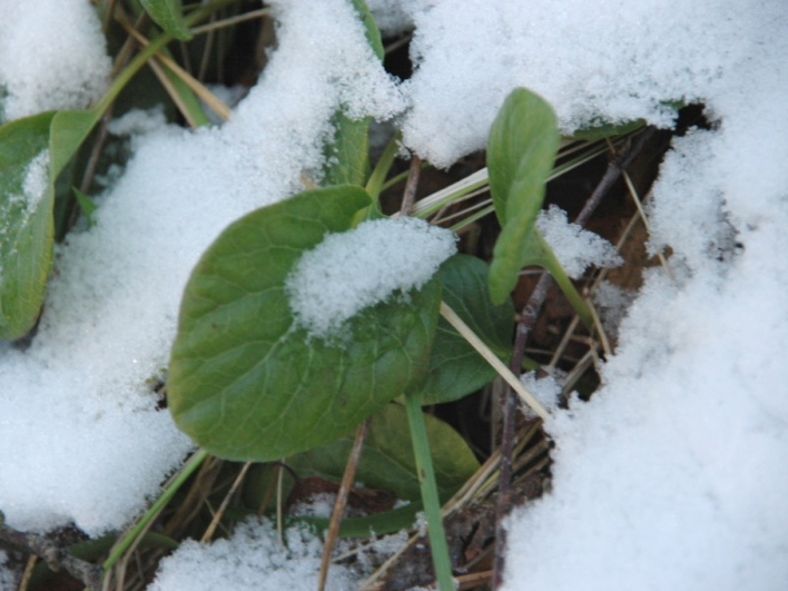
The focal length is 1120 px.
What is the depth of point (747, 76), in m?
0.156
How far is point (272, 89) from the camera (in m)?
0.177
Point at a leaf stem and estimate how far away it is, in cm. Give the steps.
Position in the image: (154, 510)
Edges: (102, 569), (204, 451)
Size in pixels = sqrt((204 - 102)^2 + (569 - 451)^2) = 156 px
Actual size ≈ 2.3 cm
Distance from the camera = focal length * actual size / size in pixels = 1120 * 2.3 / 156 = 16.5 cm
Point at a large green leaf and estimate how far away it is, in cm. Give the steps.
Position in the image: (277, 357)
Edges: (199, 444), (368, 197)
Size in pixels = sqrt((368 - 199)^2 + (444 - 197)^2) = 299 px
Actual size ≈ 4.0 cm
Distance from the camera = focal length * actual size / size in pixels = 1120 * 4.0 / 299 = 15.0 cm
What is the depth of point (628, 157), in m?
0.165
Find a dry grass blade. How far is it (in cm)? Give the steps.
Position in the image: (493, 361)
Edges: (440, 304), (549, 419)
Size in pixels = sqrt((549 - 440)^2 + (419 - 304)^2) = 158 px
Actual size ≈ 2.3 cm
Distance from the camera = focal length * actual size / size in pixels = 1120 * 2.3 / 158 = 16.3 cm
